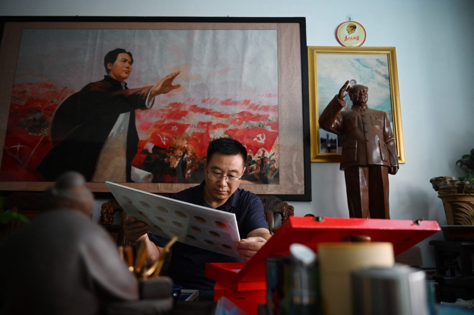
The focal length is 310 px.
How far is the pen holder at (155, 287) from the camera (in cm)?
37.3
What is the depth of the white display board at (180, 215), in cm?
88.5
